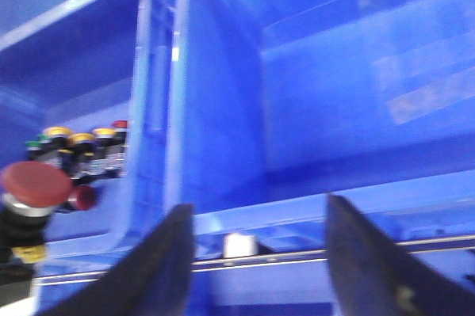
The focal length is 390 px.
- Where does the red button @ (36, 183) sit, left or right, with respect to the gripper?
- Left
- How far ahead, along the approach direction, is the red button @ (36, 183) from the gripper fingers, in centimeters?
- 10 centimeters
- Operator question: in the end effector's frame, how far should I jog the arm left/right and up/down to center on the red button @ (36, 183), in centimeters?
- Left 13 centimeters and down 4 centimeters
